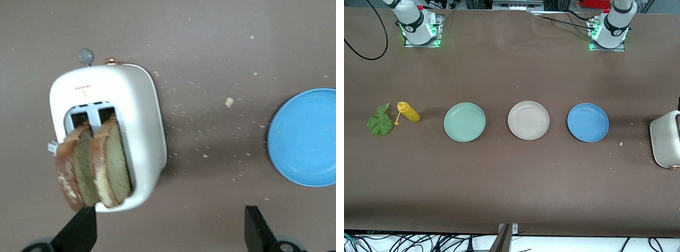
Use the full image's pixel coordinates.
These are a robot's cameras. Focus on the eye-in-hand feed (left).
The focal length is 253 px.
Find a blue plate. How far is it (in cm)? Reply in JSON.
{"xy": [320, 137], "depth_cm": 50.7}
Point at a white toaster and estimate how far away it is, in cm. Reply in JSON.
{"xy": [142, 107], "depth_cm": 38.3}
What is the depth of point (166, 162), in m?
0.537
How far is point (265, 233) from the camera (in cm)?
11.6
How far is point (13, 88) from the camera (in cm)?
52.1
